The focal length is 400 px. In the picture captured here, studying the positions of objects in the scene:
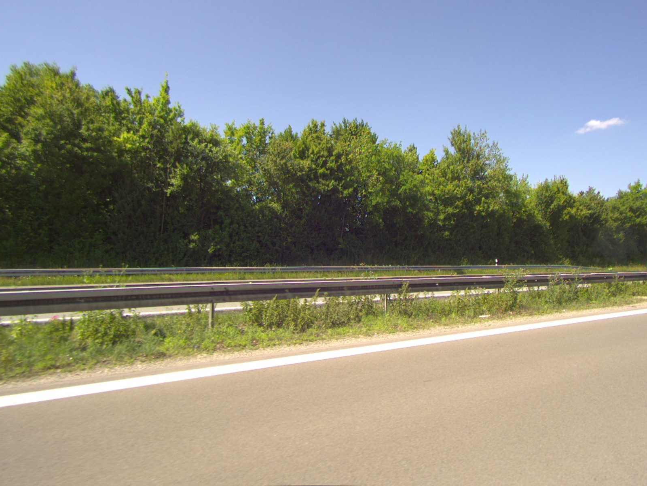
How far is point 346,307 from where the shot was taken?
8.05m

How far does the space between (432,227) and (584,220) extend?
29412 millimetres

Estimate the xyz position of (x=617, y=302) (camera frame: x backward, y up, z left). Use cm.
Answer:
(-1147, -162, -837)

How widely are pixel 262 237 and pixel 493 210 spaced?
29.3m

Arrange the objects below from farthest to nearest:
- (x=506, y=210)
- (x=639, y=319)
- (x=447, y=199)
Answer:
(x=506, y=210) → (x=447, y=199) → (x=639, y=319)

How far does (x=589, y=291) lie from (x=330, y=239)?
76.6ft

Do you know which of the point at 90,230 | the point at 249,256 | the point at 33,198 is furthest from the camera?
the point at 249,256

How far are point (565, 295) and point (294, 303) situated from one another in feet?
29.6

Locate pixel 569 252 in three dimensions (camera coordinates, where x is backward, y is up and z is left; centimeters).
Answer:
(-5495, -121, -3351)

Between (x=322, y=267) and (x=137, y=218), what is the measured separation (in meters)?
13.0

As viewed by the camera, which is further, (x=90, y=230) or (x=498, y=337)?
(x=90, y=230)

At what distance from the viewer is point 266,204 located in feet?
100

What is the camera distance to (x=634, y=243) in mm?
65509

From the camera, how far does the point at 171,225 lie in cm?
2821

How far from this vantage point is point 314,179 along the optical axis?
107ft

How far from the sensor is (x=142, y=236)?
26.6 m

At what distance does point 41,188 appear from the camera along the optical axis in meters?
23.1

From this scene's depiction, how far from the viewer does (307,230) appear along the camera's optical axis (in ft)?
108

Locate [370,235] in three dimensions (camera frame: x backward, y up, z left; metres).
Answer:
(-37.37, 0.70, -4.35)

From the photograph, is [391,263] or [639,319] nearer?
[639,319]

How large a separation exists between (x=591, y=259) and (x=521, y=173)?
1494 centimetres

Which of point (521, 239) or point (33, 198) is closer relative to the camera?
point (33, 198)

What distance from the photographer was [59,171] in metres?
23.2
